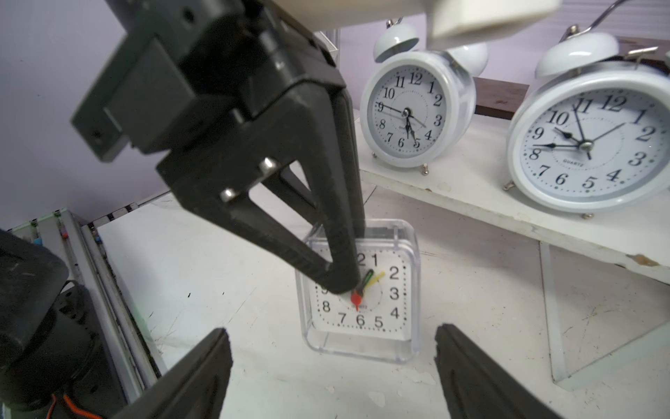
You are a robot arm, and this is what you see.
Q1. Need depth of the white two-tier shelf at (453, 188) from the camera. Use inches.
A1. About 7.8 in

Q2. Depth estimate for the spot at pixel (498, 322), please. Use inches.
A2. About 11.1 in

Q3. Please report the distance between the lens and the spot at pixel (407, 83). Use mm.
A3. About 184 mm

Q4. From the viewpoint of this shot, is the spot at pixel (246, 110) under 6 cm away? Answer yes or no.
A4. No

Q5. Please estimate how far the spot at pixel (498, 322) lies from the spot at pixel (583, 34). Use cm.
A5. About 27.1 cm

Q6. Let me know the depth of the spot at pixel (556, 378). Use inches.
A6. About 9.4 in

